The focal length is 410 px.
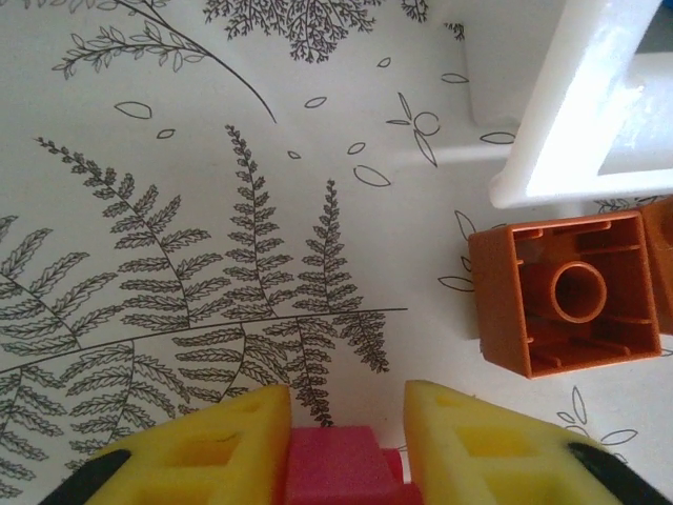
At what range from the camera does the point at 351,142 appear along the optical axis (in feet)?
0.344

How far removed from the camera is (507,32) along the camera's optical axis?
96 mm

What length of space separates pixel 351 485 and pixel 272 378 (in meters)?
0.035

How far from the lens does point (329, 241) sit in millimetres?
103

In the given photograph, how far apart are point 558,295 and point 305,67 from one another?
0.084 metres

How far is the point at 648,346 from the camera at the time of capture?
8.7 centimetres

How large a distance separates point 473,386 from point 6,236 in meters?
0.118

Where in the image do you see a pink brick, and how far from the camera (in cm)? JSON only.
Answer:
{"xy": [342, 468], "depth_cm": 7.8}

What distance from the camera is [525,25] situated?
9.0 centimetres

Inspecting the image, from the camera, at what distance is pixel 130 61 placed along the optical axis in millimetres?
99

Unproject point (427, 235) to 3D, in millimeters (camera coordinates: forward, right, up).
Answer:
(106, 23, 5)

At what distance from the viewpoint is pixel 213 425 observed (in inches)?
2.84

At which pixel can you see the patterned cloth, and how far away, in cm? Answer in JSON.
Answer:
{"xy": [158, 158], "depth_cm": 9.8}

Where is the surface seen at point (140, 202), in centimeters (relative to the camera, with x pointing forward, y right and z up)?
(9.7, -4.8, 1.2)

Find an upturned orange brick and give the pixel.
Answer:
(563, 294)

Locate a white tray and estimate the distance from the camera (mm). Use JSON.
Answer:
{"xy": [569, 115], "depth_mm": 65}

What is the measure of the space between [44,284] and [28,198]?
0.067 ft

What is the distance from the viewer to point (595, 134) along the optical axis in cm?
6.9
